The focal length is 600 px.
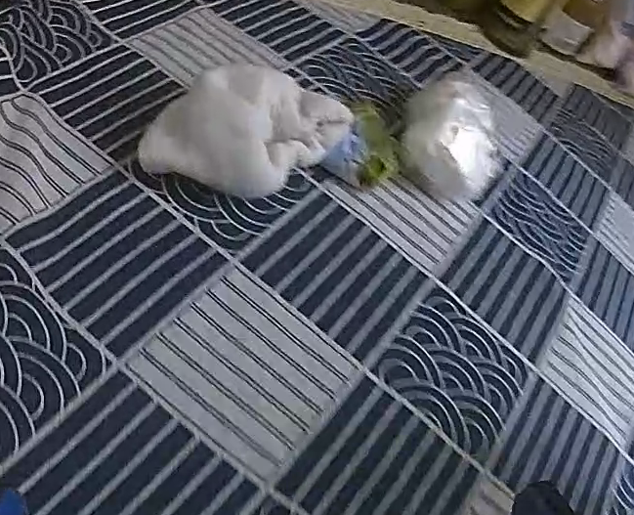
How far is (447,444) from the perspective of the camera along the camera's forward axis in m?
0.262

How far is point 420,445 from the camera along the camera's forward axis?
25.6 cm

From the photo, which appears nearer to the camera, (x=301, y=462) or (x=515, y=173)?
(x=301, y=462)

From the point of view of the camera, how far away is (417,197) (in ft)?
1.139

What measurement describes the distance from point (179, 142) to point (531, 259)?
0.731ft

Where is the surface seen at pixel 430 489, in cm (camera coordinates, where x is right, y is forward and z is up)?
(5.0, 24.5, -9.9)

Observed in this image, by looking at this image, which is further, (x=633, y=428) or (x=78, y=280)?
(x=633, y=428)

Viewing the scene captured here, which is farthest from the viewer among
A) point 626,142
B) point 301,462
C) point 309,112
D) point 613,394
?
point 626,142

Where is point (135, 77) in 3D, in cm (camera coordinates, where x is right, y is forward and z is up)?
(-10.1, 32.1, 10.4)

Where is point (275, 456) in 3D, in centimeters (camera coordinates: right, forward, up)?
(-1.6, 22.8, -7.8)

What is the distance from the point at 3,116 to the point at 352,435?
0.747 feet

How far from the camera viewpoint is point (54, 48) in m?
0.313

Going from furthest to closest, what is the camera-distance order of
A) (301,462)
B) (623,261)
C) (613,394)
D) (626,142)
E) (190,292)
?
(626,142) → (623,261) → (613,394) → (190,292) → (301,462)

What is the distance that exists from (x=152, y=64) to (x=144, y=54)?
1.1 cm

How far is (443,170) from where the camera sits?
327 mm

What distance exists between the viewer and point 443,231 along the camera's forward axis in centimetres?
34.0

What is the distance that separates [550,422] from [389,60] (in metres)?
0.273

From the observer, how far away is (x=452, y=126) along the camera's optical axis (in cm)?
32.3

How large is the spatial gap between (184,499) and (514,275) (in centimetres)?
22.9

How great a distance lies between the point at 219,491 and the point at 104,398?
57mm

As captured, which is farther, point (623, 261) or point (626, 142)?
point (626, 142)

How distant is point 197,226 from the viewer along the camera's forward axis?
0.278 meters

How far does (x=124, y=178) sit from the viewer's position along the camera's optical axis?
0.279 meters
